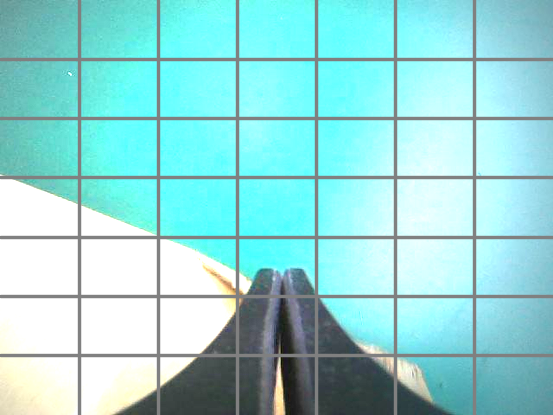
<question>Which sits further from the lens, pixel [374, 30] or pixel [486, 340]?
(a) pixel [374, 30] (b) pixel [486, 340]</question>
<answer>(a)</answer>
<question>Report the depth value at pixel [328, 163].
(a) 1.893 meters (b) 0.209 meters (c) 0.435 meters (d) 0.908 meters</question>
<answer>(c)</answer>
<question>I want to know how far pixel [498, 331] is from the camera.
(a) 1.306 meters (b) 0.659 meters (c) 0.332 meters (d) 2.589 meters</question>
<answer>(c)</answer>
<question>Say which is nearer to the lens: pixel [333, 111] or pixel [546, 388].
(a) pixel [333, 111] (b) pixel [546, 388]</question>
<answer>(b)</answer>
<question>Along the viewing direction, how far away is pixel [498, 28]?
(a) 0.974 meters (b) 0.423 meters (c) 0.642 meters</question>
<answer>(b)</answer>
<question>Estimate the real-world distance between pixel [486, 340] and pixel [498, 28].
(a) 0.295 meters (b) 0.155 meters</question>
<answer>(a)</answer>
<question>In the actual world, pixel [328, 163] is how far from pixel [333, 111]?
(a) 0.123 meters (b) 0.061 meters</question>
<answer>(b)</answer>
